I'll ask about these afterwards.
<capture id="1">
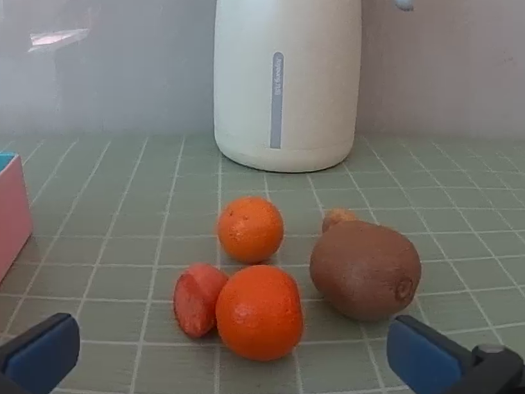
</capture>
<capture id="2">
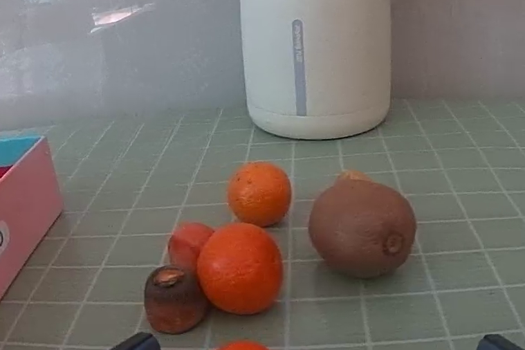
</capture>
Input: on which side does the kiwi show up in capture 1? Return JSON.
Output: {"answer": "right"}
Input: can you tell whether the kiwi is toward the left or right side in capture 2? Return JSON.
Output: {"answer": "right"}
